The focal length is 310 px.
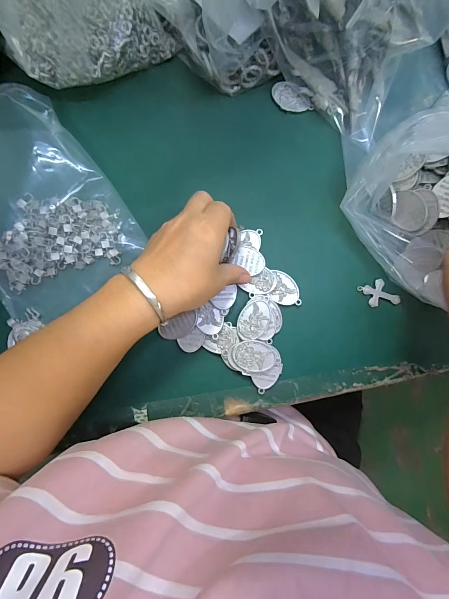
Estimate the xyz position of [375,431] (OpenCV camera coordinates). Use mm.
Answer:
(499, 436, 1023)

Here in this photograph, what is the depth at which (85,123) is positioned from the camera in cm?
31.4

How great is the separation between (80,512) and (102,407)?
0.447 ft

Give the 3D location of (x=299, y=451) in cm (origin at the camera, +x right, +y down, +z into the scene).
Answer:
(7.1, 14.3, 29.0)

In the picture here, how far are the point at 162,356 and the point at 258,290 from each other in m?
0.115

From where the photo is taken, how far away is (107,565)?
5.38 inches

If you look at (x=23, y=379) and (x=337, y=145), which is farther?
(x=337, y=145)

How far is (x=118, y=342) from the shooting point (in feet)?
0.723

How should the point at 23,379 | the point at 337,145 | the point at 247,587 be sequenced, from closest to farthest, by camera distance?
1. the point at 247,587
2. the point at 23,379
3. the point at 337,145

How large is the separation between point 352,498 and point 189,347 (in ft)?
0.576

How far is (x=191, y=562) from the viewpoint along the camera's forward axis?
16.8 centimetres

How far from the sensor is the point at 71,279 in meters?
0.302

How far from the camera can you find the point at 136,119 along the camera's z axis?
320 millimetres

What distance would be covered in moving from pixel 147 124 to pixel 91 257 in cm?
15.1

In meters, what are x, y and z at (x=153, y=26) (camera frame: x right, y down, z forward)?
(-0.067, -0.260, 0.295)

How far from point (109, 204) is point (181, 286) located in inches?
5.50

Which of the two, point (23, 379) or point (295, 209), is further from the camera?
point (295, 209)

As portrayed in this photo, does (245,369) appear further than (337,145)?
No

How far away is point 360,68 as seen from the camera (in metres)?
0.312

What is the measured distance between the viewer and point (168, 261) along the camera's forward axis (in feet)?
0.756

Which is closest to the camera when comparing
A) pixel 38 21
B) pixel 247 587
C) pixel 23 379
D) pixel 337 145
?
pixel 247 587

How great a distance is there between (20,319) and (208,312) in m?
0.178

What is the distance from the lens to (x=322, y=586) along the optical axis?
150 millimetres
